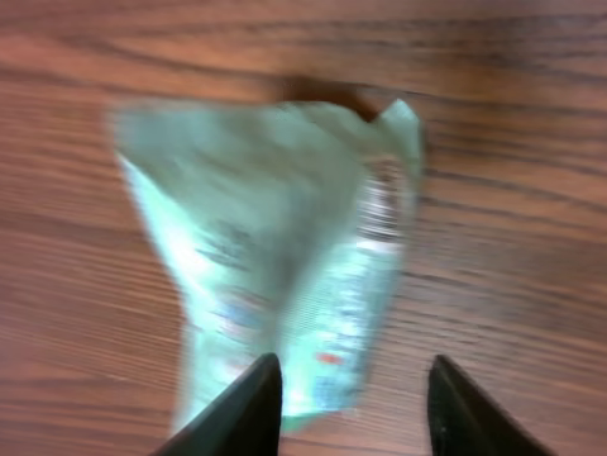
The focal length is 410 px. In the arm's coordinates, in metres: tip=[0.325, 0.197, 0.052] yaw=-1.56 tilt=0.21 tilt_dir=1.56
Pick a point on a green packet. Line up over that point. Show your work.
Green packet: pixel (273, 188)
Where the gripper would land: (384, 265)
Gap right in the image ≈ -0.036 m
Gap up in the image ≈ 0.028 m
Image right, in the arm's axes = (cos(yaw), sin(yaw)) = (cos(-1.56), sin(-1.56)) = (0.011, -1.000)
Image up, in the arm's axes = (-sin(yaw), cos(yaw)) = (1.000, 0.011)
Move = gap right × image right + gap up × image up = -0.036 × (0.011, -1.000) + 0.028 × (1.000, 0.011) = (0.028, 0.036) m
New position = tip + move = (0.325, 0.197) + (0.028, 0.036) = (0.353, 0.233) m
Length of the move = √(0.028² + 0.036²) = 0.046 m
Lined up before the move (within 0.02 m)? 0.046 ≥ 0.02, so no
